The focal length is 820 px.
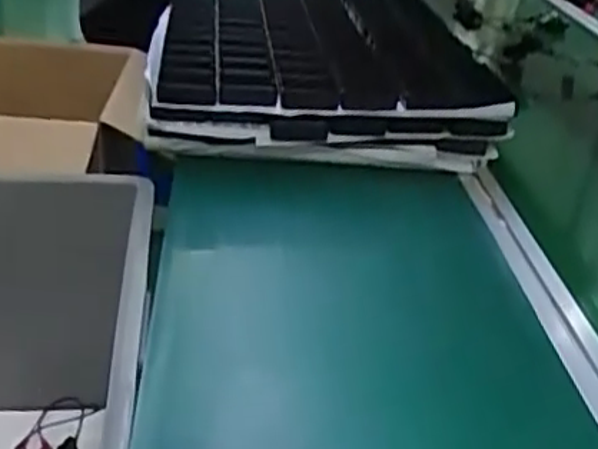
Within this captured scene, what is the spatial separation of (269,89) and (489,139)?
0.23m

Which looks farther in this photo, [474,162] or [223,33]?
[223,33]

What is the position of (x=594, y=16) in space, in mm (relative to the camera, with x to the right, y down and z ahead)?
(576, -406, 1565)

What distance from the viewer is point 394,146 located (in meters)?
0.85

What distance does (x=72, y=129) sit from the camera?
128.9 centimetres

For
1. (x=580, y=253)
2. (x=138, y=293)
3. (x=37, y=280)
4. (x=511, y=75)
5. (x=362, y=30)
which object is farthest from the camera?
(x=580, y=253)

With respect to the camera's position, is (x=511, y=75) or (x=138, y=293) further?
(x=511, y=75)

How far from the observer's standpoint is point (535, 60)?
4.059 ft

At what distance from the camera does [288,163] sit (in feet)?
2.85

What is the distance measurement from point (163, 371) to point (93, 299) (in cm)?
29.5

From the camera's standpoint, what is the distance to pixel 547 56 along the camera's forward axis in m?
1.22

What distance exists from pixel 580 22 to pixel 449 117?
2.588 ft

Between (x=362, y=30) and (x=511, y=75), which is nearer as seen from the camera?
(x=362, y=30)

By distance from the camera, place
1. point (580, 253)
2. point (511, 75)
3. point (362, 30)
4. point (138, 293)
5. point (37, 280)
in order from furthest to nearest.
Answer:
point (580, 253) → point (511, 75) → point (362, 30) → point (37, 280) → point (138, 293)

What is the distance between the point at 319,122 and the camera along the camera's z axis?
812mm

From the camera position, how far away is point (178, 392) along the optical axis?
51.3 centimetres

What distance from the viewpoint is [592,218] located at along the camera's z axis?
1522mm

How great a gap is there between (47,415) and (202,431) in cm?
47.1

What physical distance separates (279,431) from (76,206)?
0.37 metres

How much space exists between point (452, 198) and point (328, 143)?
5.52 inches

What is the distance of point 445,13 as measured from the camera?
2.03m

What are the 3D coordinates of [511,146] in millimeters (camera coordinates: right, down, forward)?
(374, -137, 1424)

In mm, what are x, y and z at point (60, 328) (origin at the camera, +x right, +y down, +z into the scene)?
(-243, 106, 847)
